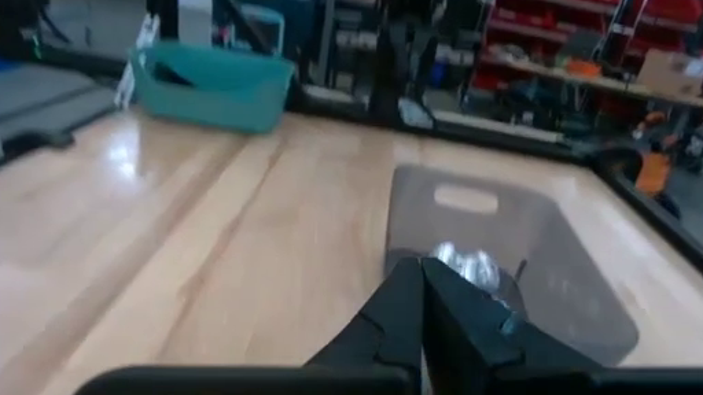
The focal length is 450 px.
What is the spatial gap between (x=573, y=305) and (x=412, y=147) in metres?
0.411

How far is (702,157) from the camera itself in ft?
11.692

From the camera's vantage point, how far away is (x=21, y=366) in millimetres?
248

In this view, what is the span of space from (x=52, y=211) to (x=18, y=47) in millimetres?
474

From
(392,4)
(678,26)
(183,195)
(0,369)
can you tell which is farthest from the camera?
(678,26)

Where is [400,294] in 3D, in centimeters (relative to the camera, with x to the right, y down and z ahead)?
(0.9, 1.8, 8.3)

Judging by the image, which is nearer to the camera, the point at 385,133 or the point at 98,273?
the point at 98,273

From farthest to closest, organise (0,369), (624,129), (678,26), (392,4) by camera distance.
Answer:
(678,26) → (624,129) → (392,4) → (0,369)

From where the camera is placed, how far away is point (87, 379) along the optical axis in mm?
247

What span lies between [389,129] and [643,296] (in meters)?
0.435

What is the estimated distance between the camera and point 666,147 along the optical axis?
9.234ft

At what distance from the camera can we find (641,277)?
442 mm

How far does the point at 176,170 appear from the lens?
18.86 inches

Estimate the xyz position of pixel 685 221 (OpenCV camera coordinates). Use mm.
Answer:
(2194, 158, 2796)

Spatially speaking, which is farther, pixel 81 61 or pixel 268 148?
pixel 81 61

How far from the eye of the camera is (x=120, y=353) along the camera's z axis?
0.871ft

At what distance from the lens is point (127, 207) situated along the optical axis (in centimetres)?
40.2

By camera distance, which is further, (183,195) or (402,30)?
(402,30)

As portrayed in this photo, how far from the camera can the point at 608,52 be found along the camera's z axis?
11.346ft

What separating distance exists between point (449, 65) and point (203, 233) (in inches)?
13.86

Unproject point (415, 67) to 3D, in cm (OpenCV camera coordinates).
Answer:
(7.2, -14.6, 49.8)

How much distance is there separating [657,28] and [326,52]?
2.662 m
